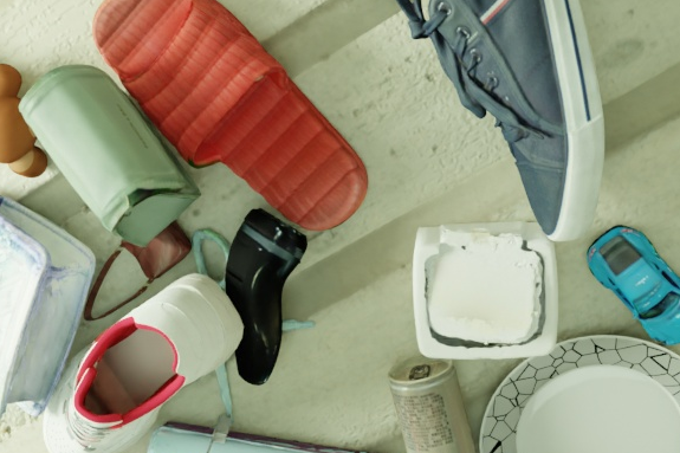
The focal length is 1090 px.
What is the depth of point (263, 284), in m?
0.825
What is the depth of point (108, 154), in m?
0.769
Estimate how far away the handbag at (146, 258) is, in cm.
88.5
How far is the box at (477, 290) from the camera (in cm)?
80.3
